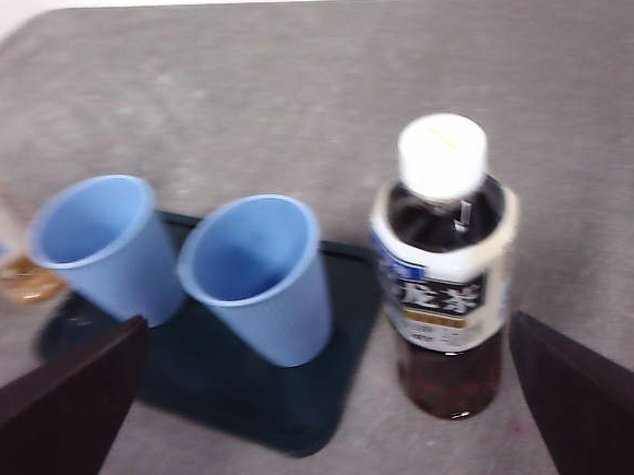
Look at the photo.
> What depth would a depth sensor at the camera report for the tray (m)? Round it. Format: JSON
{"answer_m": 0.36}
> To grasp the bottle located at (444, 223), what opening width is needed (m)? Round it. Format: JSON
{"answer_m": 0.06}
> Let me check the distance from the tray located at (202, 376) to the bottle located at (444, 223). (in m) Round it. Format: JSON
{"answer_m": 0.24}
> Camera distance of the bottle located at (444, 223) (m)? Round it. Format: JSON
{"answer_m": 0.19}
